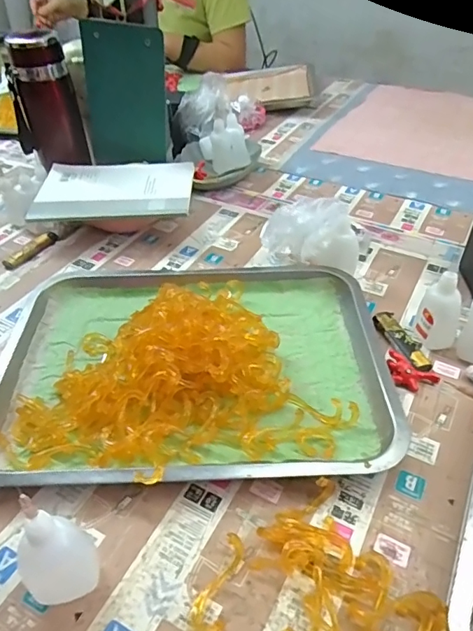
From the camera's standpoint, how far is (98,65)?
0.671 metres

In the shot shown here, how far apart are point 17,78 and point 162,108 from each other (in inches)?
7.58

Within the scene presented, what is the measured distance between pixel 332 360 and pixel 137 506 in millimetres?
218

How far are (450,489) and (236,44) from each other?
124.1 centimetres

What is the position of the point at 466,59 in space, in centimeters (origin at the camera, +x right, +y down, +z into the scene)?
(80.8, -89.9, 174.0)

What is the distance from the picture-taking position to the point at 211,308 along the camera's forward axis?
0.445 m

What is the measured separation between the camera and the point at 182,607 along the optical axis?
0.313 m

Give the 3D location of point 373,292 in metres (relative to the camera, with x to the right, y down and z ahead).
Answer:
(0.152, -0.025, 0.549)

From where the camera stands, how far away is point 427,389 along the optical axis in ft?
1.457

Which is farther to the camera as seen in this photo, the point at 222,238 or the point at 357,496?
the point at 222,238

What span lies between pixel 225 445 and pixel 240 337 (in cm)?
9.3

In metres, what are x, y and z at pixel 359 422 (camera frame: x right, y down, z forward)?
(0.103, 0.089, 0.412)

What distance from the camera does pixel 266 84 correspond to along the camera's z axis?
1.123m

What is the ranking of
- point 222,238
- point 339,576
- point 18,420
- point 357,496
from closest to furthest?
point 339,576 < point 357,496 < point 18,420 < point 222,238

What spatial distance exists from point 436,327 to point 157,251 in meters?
0.343

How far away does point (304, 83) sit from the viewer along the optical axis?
1.088 m

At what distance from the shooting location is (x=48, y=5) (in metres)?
1.319

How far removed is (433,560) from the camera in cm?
33.4

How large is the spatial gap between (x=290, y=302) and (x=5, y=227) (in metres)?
0.467

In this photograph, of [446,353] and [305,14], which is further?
[305,14]

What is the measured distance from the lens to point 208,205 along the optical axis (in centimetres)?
70.9

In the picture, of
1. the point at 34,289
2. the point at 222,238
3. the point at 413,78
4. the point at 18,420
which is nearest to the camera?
the point at 18,420

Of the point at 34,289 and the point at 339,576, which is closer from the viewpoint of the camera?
the point at 339,576
